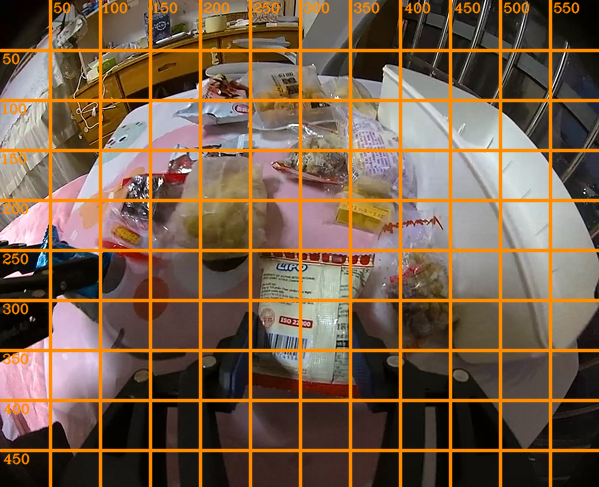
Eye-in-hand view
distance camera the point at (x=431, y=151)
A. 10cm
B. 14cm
B
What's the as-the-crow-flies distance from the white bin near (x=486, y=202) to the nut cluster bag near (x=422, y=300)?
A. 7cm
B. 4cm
A
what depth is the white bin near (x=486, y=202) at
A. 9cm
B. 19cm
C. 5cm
A
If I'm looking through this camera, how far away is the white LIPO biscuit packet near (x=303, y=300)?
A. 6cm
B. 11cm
B
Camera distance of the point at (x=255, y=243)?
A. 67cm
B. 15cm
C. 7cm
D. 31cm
B
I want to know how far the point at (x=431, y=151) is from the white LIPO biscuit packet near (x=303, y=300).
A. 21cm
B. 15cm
B
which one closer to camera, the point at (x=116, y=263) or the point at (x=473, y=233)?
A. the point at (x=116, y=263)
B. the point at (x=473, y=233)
B
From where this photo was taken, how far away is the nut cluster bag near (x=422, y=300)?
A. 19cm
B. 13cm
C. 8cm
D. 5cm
B
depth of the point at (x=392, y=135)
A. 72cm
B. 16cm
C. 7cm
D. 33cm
B
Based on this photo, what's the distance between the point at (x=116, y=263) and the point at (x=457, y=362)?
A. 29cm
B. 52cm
A
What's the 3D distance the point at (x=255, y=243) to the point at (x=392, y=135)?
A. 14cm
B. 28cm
A
